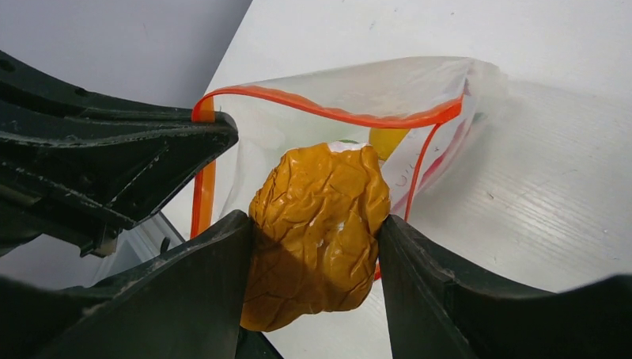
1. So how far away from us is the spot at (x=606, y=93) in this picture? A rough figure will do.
Maybe 30 cm.
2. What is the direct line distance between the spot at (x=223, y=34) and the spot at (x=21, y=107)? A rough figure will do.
The distance is about 52 cm.
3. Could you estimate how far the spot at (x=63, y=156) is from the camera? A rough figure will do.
It's 17 cm away.
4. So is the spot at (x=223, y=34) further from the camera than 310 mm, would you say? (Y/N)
Y
